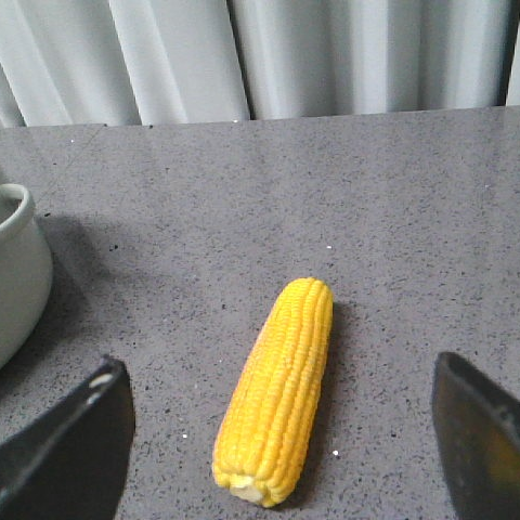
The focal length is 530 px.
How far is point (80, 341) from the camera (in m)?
0.421
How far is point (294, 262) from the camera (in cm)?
45.7
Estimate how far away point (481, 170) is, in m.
0.523
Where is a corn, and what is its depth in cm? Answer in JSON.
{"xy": [260, 446], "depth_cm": 28.0}
